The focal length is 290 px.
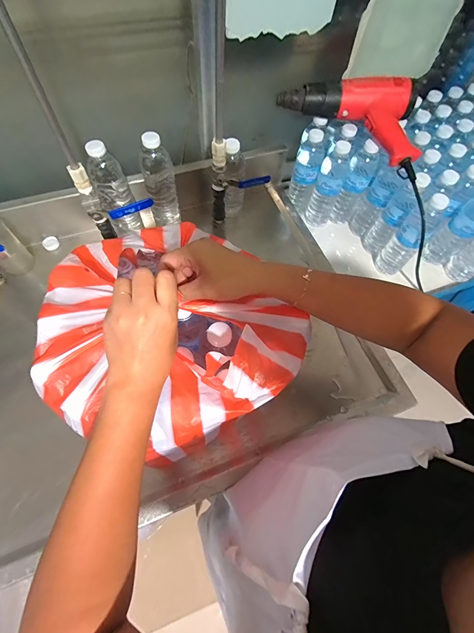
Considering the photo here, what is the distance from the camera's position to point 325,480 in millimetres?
231

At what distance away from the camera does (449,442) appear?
0.776 feet

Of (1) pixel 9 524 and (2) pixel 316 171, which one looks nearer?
(1) pixel 9 524

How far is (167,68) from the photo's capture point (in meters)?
0.718

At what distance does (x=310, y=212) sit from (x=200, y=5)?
0.446 metres

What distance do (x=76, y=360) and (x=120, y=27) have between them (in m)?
0.744

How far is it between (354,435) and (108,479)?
24.0 centimetres

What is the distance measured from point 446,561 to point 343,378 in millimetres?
394

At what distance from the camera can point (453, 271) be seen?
2.284ft

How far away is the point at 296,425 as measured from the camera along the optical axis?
519 millimetres

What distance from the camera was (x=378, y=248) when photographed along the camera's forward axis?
0.715m

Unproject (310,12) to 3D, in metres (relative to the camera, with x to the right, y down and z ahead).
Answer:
(0.127, -0.525, 0.508)

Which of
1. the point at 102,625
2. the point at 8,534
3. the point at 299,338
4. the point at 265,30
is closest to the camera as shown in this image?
the point at 102,625

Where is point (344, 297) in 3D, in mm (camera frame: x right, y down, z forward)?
(124, -21, 336)

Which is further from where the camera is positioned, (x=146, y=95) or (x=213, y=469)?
(x=146, y=95)

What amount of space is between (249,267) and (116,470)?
0.767 feet

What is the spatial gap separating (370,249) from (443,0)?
0.479m

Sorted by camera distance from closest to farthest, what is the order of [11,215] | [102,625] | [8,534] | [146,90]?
[102,625] < [8,534] < [11,215] < [146,90]

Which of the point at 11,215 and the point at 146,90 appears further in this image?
the point at 146,90

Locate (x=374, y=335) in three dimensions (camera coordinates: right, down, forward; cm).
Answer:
(17.0, 2.3, 36.2)

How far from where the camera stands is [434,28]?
61.3 cm

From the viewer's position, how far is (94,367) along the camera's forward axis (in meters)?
0.332

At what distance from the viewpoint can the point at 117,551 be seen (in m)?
0.243
